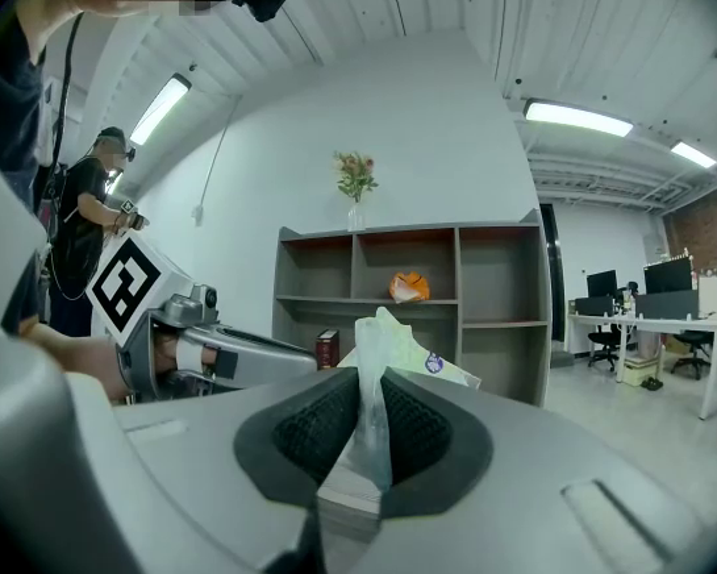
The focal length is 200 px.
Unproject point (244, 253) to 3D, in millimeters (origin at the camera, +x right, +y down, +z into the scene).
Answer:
(-614, -173, 983)

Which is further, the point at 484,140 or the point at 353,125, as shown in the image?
the point at 353,125

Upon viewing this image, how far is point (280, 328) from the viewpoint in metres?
0.743

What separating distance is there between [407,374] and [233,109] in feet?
7.890

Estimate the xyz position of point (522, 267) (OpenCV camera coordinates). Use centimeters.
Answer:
(55.1, -5.8, 54.2)

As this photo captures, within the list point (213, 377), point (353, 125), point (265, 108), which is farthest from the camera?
point (265, 108)

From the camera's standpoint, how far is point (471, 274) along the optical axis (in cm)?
60.6

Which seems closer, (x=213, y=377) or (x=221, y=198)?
(x=213, y=377)

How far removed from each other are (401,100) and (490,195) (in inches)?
26.39

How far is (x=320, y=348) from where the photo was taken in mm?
591

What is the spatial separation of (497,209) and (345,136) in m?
0.776

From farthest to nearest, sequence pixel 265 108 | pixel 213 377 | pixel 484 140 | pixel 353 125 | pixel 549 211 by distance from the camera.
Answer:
pixel 549 211 → pixel 265 108 → pixel 353 125 → pixel 484 140 → pixel 213 377

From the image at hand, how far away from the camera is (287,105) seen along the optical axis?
40.13 inches

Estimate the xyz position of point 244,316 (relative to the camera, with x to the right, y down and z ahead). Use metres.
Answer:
(-0.585, 0.155, 0.947)

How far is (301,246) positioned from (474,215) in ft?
2.196

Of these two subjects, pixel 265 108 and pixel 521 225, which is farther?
pixel 265 108

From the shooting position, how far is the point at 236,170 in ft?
3.622

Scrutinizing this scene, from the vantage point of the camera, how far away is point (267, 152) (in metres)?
1.010

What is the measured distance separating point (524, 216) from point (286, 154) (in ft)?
3.885

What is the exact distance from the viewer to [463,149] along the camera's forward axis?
634 mm

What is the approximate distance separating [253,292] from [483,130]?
129.6 cm

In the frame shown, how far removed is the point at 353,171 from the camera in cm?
61.3

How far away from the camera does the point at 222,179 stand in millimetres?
1152
